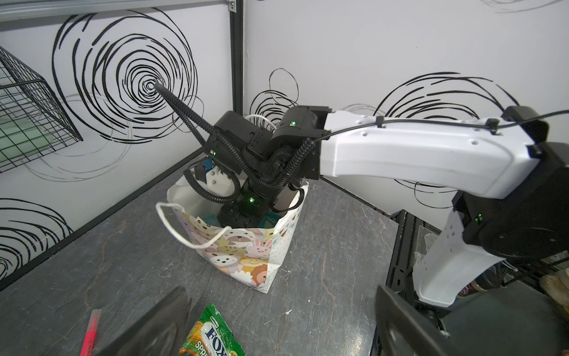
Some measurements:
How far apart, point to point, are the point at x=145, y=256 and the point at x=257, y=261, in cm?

30.6 centimetres.

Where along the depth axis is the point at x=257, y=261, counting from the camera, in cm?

38.5 centimetres.

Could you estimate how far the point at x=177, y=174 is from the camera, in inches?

25.8 inches.

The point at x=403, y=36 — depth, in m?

0.449 metres.

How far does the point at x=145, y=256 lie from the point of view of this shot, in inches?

19.1 inches.

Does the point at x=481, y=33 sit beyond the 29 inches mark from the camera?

No.

